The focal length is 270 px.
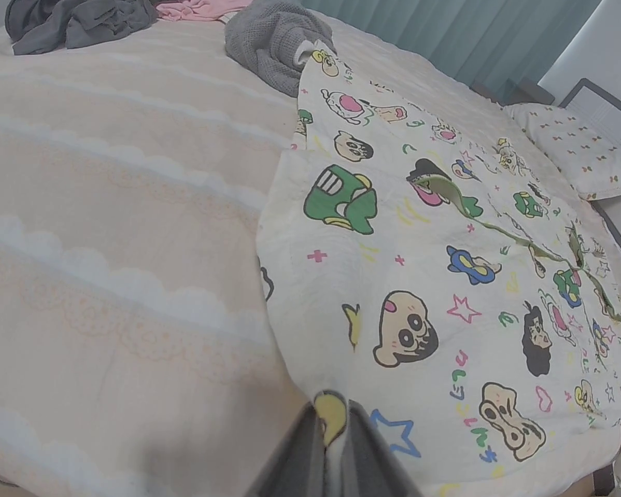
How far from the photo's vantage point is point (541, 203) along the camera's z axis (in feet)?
1.124

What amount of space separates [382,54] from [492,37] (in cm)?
113.1

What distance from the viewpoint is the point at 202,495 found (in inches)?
2.78

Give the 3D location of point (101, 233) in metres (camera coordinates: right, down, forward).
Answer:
(-0.104, -0.008, 0.115)

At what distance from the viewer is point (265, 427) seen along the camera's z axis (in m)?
0.090

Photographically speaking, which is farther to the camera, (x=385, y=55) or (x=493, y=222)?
(x=385, y=55)

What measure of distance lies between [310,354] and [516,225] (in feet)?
0.883

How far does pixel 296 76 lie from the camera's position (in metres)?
0.285

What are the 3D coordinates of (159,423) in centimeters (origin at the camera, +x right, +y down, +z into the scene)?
(-5.7, 6.3, 8.0)

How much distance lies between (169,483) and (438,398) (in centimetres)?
11.9

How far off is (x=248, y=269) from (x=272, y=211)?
3.2 centimetres

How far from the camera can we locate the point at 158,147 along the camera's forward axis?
0.537ft

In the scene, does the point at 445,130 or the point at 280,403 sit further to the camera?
the point at 445,130

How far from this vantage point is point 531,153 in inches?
26.36

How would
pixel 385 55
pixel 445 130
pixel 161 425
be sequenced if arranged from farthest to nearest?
pixel 385 55 → pixel 445 130 → pixel 161 425

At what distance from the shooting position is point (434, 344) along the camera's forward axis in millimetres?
124

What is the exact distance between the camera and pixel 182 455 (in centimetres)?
7.6

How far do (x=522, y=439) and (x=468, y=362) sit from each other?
0.057 metres

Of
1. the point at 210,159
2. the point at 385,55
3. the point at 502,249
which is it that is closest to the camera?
the point at 210,159

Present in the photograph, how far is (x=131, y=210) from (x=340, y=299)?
117 millimetres

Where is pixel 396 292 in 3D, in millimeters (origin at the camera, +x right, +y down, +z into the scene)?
(46, 23, 138)

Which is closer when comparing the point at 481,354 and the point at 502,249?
the point at 481,354

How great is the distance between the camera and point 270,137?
210mm
